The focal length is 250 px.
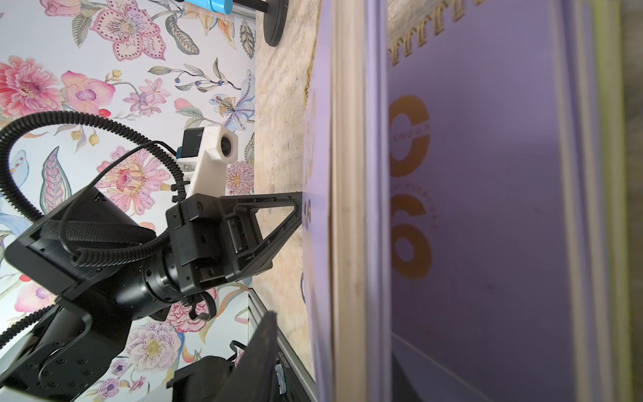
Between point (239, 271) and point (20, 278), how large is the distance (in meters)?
0.629

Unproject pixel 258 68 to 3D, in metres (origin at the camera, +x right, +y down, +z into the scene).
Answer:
(-0.160, -0.309, 0.595)

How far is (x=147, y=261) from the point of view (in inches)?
8.07

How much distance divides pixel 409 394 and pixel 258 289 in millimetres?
552

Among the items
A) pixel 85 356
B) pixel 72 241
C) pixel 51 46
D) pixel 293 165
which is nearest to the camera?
pixel 72 241

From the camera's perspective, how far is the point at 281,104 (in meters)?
0.427

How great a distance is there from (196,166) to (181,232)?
70 millimetres

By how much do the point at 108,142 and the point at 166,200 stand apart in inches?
6.94

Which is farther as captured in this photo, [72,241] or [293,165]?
[293,165]

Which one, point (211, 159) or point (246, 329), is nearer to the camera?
point (211, 159)

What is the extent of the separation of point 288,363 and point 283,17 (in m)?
0.518

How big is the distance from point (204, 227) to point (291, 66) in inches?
11.62

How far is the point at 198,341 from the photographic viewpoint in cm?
62.5

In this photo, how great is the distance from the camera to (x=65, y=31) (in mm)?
507

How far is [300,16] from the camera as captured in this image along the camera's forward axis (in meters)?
0.348

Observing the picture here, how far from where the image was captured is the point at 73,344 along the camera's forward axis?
0.190m

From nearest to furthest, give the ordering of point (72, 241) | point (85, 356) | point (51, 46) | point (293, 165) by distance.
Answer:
1. point (72, 241)
2. point (85, 356)
3. point (293, 165)
4. point (51, 46)

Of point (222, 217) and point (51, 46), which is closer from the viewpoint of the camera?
point (222, 217)

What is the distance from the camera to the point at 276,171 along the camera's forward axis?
1.481 ft

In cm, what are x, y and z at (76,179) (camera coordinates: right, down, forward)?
(-54.5, -4.4, 51.8)

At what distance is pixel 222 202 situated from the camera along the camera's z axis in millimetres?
201

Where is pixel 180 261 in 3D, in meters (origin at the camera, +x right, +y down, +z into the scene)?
(-0.102, 0.040, 0.174)

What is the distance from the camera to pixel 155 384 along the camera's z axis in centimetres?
58.4
